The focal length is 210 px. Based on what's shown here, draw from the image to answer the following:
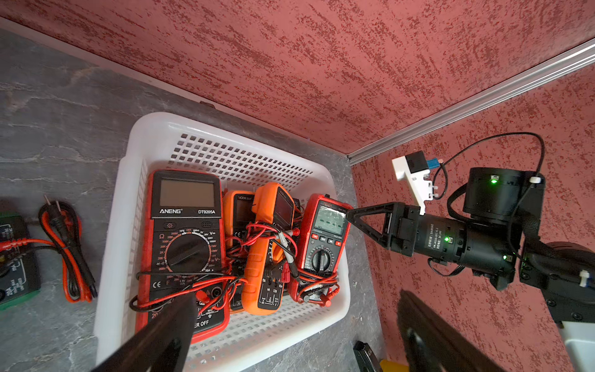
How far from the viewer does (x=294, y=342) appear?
276 millimetres

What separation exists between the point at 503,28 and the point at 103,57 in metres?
0.66

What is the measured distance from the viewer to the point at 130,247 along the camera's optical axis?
0.622 feet

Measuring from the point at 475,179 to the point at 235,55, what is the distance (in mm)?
396

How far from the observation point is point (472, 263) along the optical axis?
10.33 inches

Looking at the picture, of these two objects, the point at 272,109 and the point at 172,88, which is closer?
the point at 172,88

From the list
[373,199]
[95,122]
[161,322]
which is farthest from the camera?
[373,199]

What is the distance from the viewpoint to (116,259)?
177mm

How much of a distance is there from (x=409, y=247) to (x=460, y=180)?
43.2 cm

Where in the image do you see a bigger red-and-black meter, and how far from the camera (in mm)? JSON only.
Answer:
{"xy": [184, 244], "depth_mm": 241}

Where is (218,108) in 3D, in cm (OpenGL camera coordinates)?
(-16.3, 15.0, -44.2)

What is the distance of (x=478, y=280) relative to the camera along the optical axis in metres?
0.53

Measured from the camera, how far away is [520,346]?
476 millimetres

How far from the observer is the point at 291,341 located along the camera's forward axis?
27.1cm

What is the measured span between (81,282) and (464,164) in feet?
2.56

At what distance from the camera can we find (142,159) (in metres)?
0.21

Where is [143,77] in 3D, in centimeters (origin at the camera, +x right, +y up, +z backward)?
(-25.5, 16.9, -35.1)

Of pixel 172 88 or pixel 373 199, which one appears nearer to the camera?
pixel 172 88
